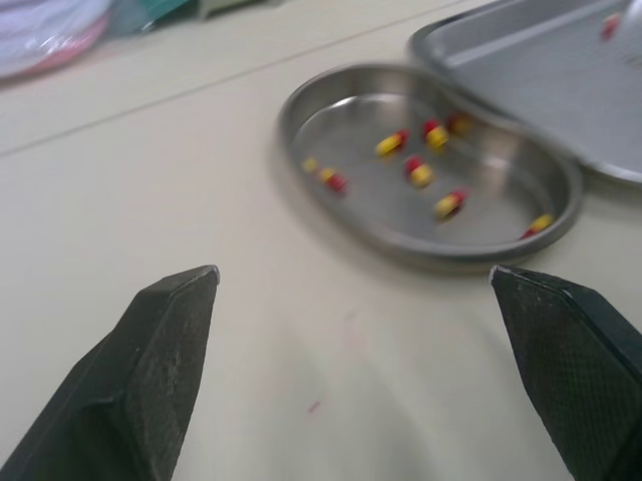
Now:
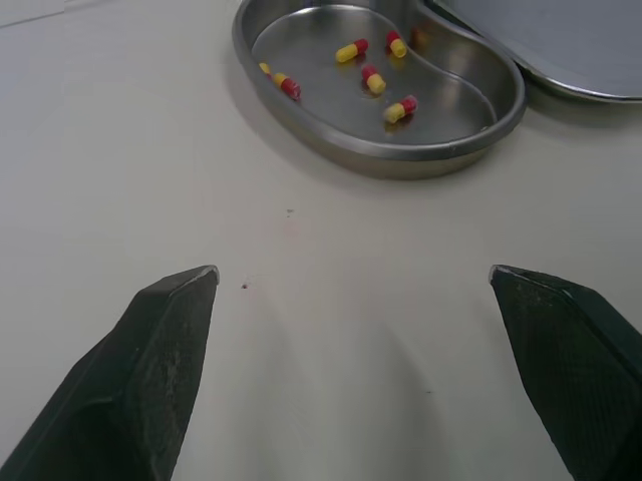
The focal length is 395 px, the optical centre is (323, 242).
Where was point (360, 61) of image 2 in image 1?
[401, 152]
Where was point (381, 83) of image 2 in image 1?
[427, 175]
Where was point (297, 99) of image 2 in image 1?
[344, 196]
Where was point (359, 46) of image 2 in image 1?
[399, 137]
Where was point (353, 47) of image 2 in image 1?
[393, 139]
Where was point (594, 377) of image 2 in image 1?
on the gripper
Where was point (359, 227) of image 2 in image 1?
[421, 337]
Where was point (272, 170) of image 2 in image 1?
[322, 273]
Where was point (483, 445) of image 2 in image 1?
out of view
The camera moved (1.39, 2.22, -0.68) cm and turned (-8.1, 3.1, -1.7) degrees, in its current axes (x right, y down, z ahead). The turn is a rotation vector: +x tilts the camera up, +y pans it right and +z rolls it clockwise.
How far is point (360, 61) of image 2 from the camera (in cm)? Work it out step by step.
In image 1: (401, 152)
Lens distortion: small
Corrected for the turn = (401, 152) rotated by (8.1, -3.1, 1.7) degrees = (385, 94)
Parallax in y = 94 − 61 = 33 px
Pixels from centre = 94 − 242 = -148 px
Depth = (focal length × move down − pixels from centre × move ahead) ÷ parallax = (395 × 2.22 − (-148) × (-0.68)) ÷ 33 = (876.9 − 100.64) ÷ 33 = 776.26 ÷ 33 = 23.5 cm
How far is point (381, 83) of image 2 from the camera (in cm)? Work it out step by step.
In image 1: (427, 175)
Lens distortion: small
Corrected for the turn = (427, 175) rotated by (8.1, -3.1, 1.7) degrees = (410, 120)
Parallax in y = 120 − 83 = 37 px
Pixels from centre = 120 − 242 = -122 px
Depth = (focal length × move down − pixels from centre × move ahead) ÷ parallax = (395 × 2.22 − (-122) × (-0.68)) ÷ 37 = (876.9 − 82.96) ÷ 37 = 793.94 ÷ 37 = 21.5 cm
